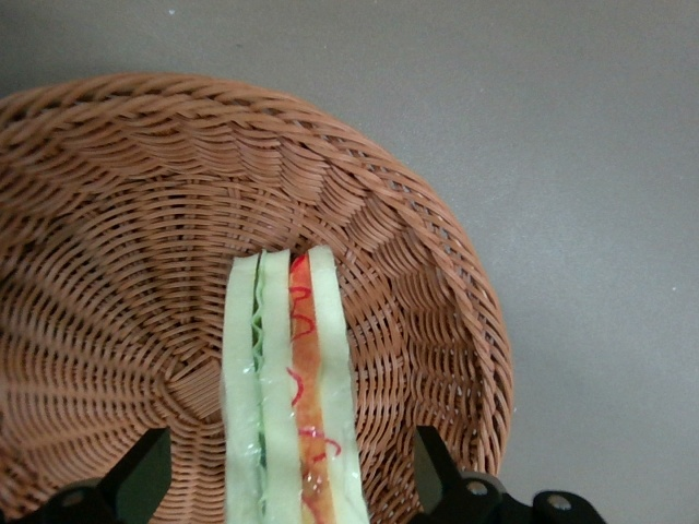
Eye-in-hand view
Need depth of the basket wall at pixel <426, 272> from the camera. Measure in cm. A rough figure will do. 19
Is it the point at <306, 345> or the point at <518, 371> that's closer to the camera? point at <306, 345>
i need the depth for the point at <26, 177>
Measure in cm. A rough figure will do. 17
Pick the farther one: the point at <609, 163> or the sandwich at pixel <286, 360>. point at <609, 163>
